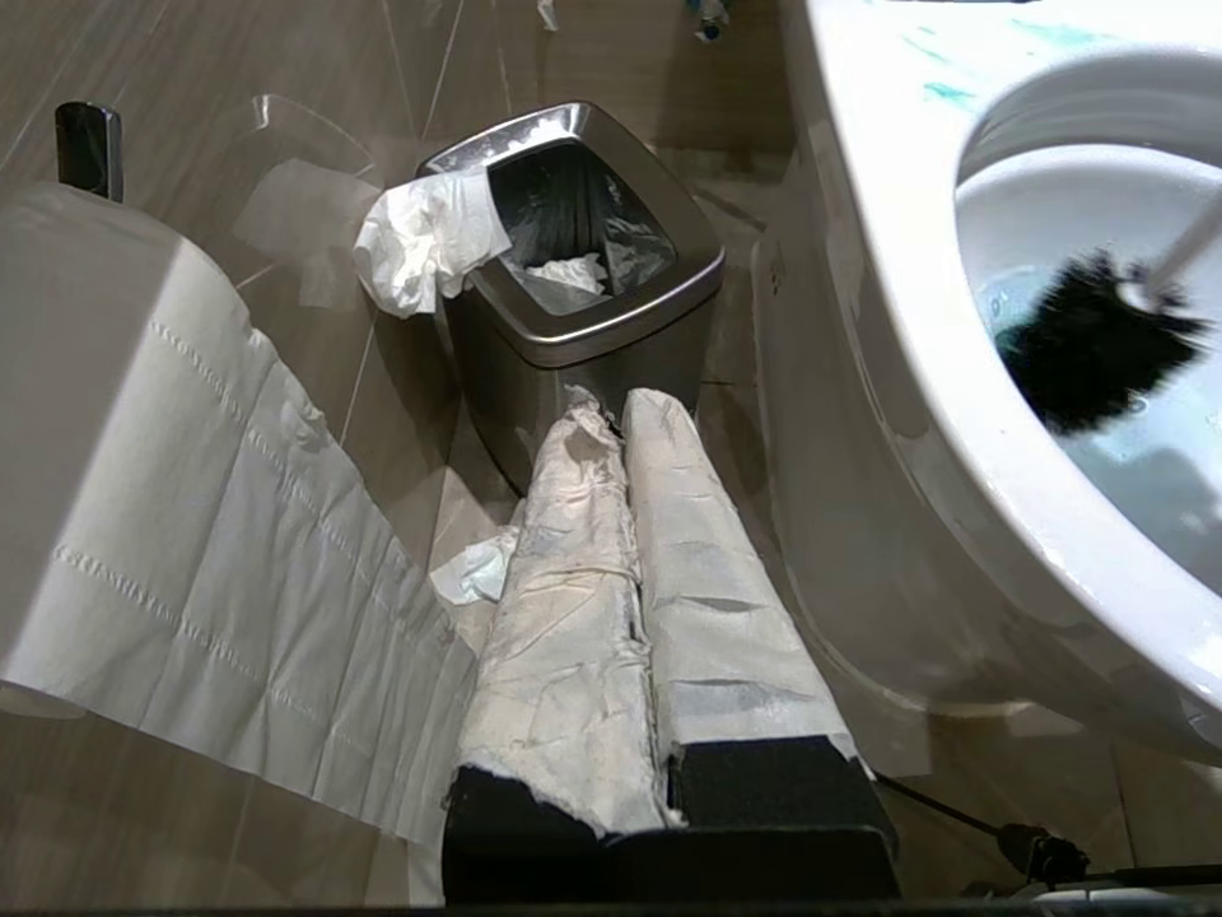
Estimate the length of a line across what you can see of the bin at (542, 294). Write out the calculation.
Actual size ≈ 22.0 cm
Opposite edges: (449, 335), (709, 221)
Size in the image = √((709 − 449)² + (335 − 221)²) = 284 px
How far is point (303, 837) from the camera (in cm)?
53.4
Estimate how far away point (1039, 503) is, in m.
0.362
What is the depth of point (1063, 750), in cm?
74.7
